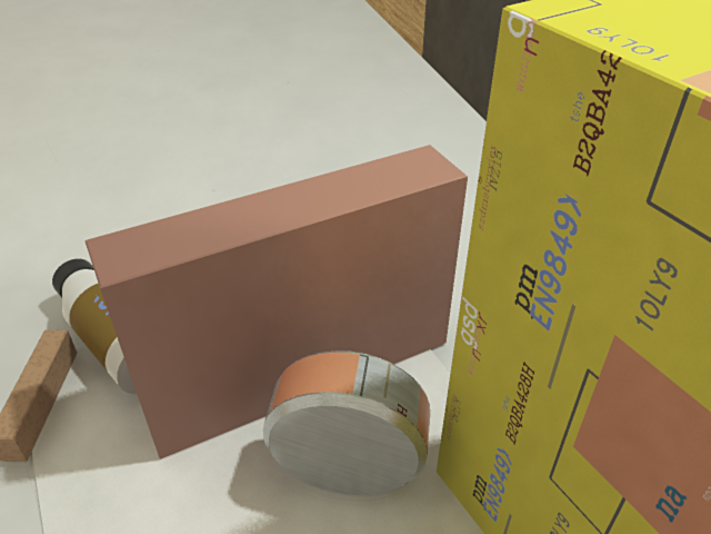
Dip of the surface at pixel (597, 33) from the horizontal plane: 0°
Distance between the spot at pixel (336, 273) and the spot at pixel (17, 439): 20.2cm
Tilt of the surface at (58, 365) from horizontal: 90°
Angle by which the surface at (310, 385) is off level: 24°
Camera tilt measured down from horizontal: 41°
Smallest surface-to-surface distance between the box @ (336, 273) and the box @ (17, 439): 5.8cm
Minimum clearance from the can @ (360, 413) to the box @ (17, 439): 14.3cm
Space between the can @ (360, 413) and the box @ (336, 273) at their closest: 1.9cm
